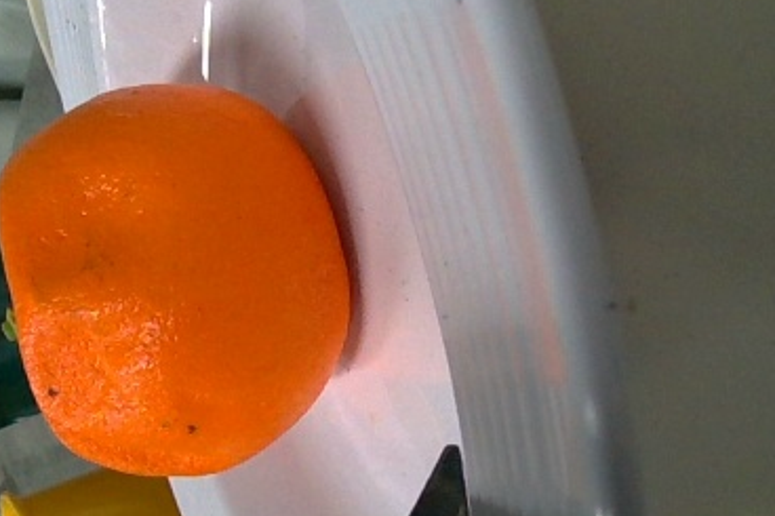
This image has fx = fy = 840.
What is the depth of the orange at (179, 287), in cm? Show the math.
Physical span: about 6.5 cm
Endpoints: (141, 87), (214, 470)
Apparent span = sqrt((214 - 141)^2 + (470 - 87)^2) = 390 px
Depth = focal length * physical span / apparent span = 840 * 6.5 / 390 = 14.0 cm
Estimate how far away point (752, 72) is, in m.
0.10
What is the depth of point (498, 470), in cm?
7.2
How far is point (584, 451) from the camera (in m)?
0.06
